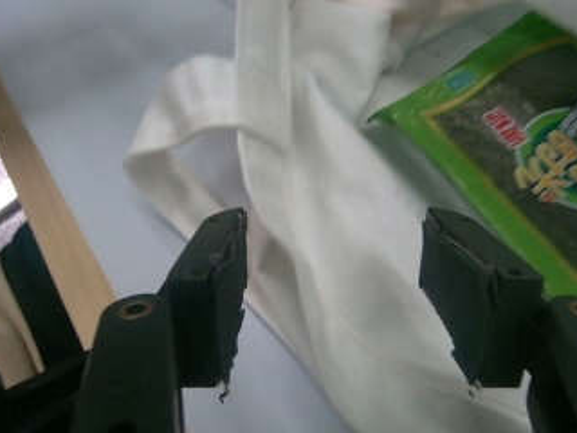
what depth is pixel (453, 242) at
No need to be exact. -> The camera is 84 millimetres from pixel (453, 242).
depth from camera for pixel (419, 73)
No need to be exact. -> About 217 millimetres from the camera.
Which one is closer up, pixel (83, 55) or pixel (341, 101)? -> Looks like pixel (341, 101).
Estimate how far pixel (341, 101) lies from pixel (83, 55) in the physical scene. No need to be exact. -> About 226 millimetres, straight-line.
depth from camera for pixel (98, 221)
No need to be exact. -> It's 224 millimetres away.
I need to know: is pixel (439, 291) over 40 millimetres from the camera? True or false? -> true
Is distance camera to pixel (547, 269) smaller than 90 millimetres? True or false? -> false
